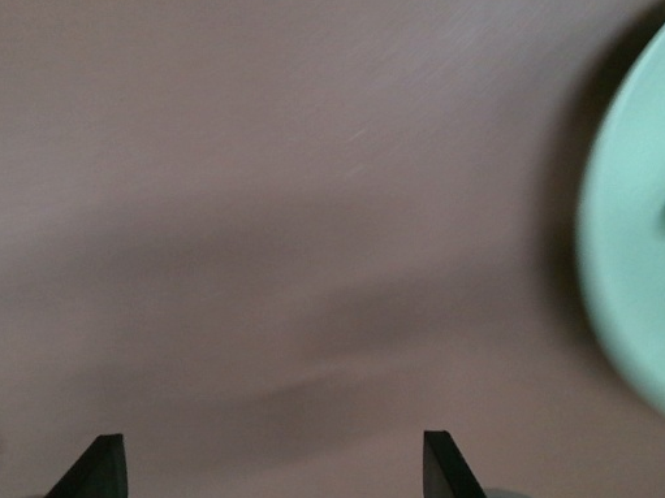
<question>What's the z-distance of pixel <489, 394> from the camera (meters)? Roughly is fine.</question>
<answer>0.23 meters</answer>
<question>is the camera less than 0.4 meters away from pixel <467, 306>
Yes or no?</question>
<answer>yes</answer>
